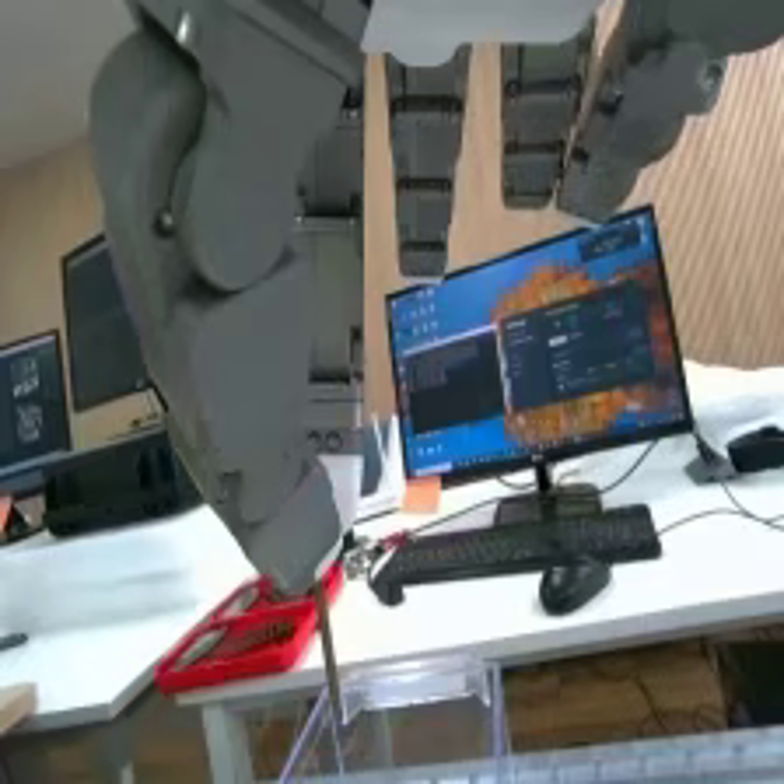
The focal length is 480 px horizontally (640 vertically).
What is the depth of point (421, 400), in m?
1.002
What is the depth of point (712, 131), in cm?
218.4
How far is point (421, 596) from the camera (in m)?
0.726
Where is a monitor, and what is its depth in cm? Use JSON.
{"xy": [561, 348], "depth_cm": 91.1}
